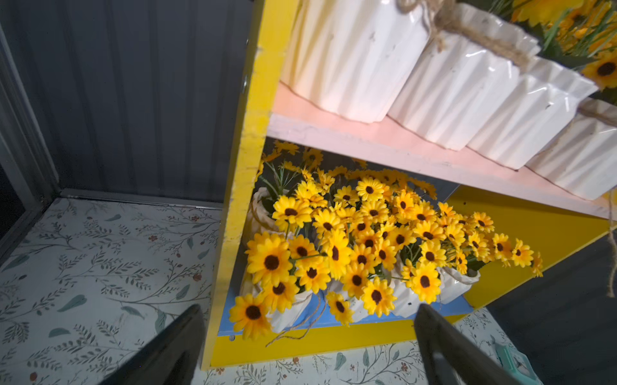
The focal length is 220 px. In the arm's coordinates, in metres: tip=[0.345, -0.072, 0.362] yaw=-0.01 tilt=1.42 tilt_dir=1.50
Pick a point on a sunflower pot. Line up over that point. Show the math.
Sunflower pot: at (461, 81)
Spot straight below the gripper: below the picture
Error right in the picture ~ 0.080 m
Error up in the picture ~ 0.120 m
Picture right, in the arm's axes = (cos(yaw), sin(yaw)) = (cos(-0.01), sin(-0.01)) = (1.000, -0.010)
Picture up, in the arm's axes = (-sin(yaw), cos(yaw)) = (0.010, 1.000)
Move = error right * picture right + error up * picture up = 0.080 * (1.000, -0.010) + 0.120 * (0.010, 1.000) = (0.081, 0.119) m
New position = tip + move = (0.345, -0.072) + (0.081, 0.119) = (0.426, 0.047) m
Distance to move = sqrt(0.081**2 + 0.119**2) = 0.144 m
Lined up before the move (within 0.02 m)? 0.144 >= 0.02, so no
